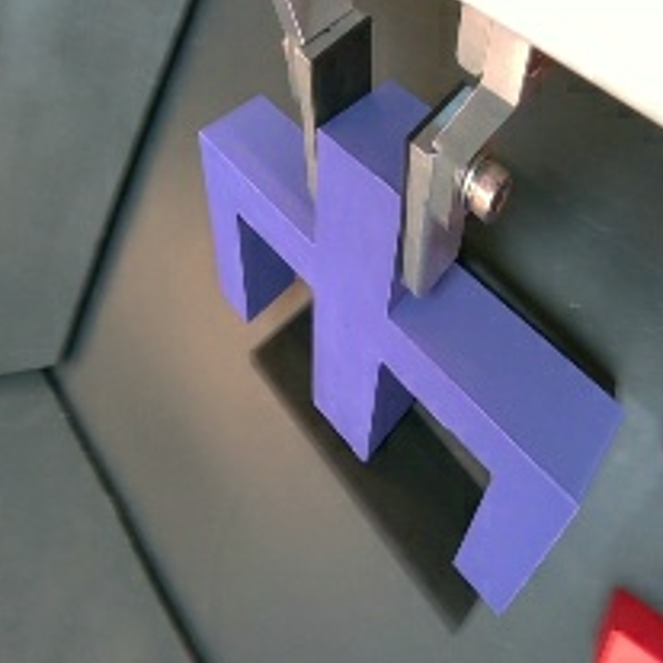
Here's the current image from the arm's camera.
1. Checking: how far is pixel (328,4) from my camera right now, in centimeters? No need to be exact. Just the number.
13
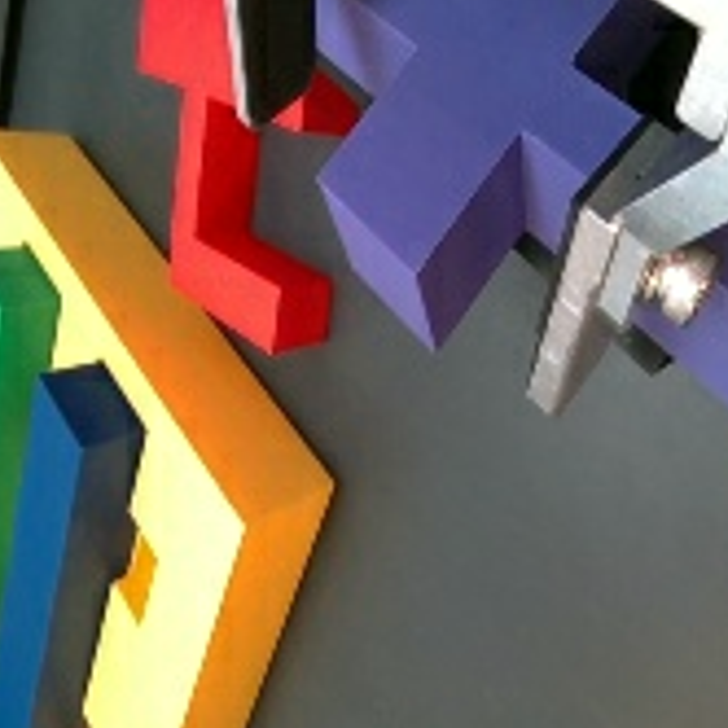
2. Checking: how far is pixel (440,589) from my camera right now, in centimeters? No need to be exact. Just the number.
26
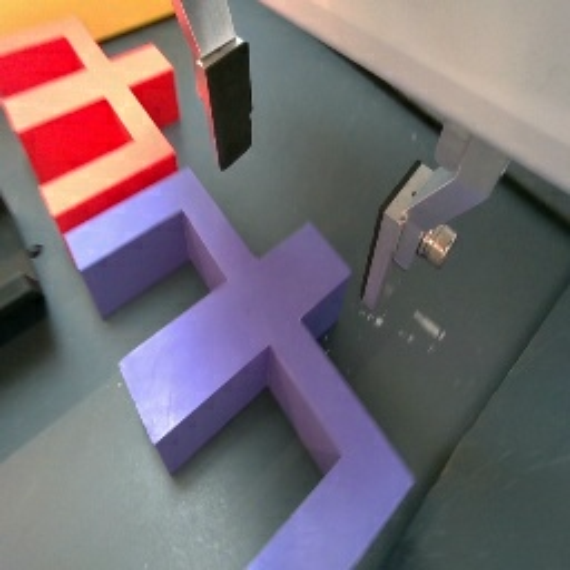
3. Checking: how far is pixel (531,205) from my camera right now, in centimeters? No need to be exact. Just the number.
24
